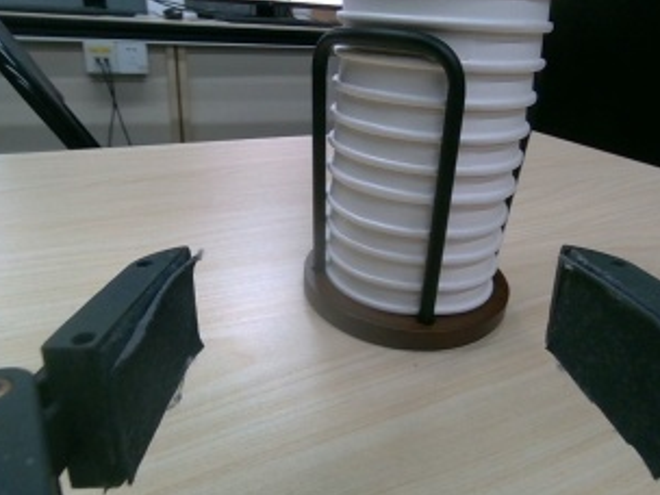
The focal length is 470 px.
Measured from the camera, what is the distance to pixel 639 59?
0.740 meters

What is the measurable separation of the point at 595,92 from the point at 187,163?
0.721 m

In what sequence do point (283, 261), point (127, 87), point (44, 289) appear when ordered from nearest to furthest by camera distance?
point (44, 289) → point (283, 261) → point (127, 87)

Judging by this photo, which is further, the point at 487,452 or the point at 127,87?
the point at 127,87

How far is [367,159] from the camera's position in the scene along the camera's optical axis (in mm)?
191

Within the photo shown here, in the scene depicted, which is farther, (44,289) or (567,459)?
(44,289)

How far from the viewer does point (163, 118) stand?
151.6 centimetres

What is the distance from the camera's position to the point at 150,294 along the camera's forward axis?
0.079 meters

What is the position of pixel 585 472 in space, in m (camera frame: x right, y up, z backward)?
(0.085, -0.075, -0.158)

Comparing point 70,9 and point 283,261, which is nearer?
point 283,261

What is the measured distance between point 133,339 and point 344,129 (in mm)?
149

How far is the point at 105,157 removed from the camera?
1.439 feet

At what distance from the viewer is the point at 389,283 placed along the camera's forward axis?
20.7 cm

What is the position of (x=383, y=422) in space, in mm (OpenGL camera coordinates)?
(19, -64, -172)

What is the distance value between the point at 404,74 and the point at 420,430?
12.9 centimetres

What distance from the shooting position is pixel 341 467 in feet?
0.506

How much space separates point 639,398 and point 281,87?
1.691m

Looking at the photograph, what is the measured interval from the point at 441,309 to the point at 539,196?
245mm

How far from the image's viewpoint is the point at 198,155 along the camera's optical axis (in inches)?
18.10

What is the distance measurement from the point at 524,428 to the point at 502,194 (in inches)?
3.61

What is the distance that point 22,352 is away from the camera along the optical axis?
0.193 meters

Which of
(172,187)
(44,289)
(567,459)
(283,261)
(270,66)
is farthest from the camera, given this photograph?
(270,66)

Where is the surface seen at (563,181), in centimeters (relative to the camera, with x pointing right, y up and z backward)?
(22.4, 6.4, -45.3)
